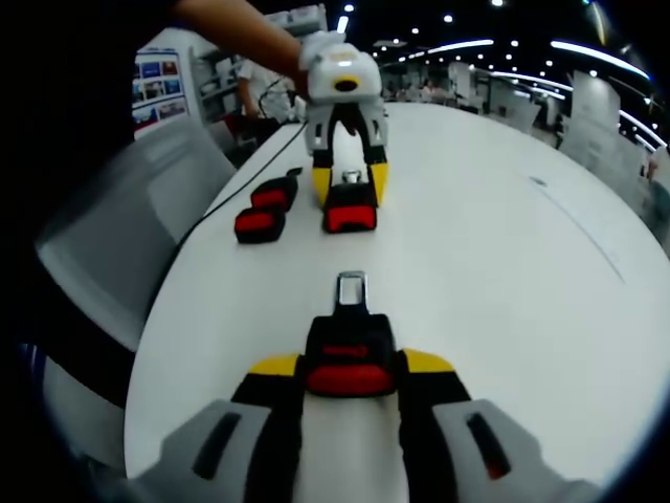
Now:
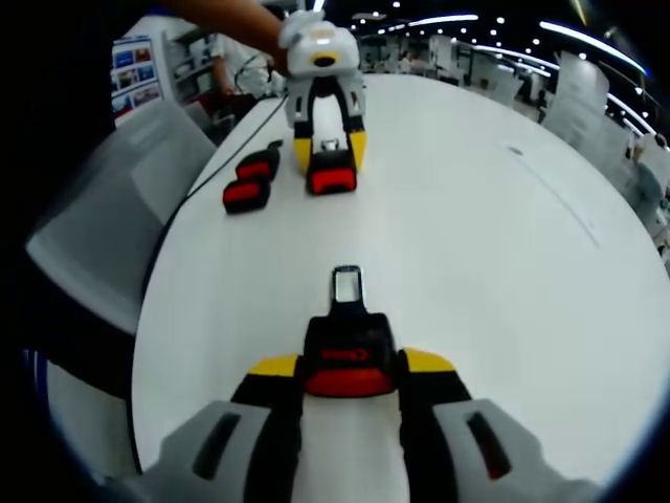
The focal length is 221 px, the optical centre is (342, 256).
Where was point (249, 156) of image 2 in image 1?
[266, 183]
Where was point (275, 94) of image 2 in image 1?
[298, 120]
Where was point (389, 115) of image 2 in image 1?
[411, 146]
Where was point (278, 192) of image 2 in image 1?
[294, 225]
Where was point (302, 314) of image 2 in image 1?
hidden
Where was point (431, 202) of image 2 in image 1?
[454, 242]
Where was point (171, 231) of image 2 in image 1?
[182, 252]
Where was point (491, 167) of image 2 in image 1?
[514, 200]
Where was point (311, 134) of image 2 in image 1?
[331, 164]
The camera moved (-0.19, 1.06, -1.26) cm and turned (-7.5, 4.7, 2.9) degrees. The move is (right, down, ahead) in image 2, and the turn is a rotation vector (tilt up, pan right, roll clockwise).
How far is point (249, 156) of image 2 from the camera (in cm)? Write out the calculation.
Same point in image 1: (266, 183)
Lens distortion: too large to triangulate
Depth by eye ≈ 26.1 cm
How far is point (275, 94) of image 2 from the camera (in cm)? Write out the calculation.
Same point in image 1: (298, 120)
Lens distortion: too large to triangulate
Depth by eye ≈ 78.5 cm
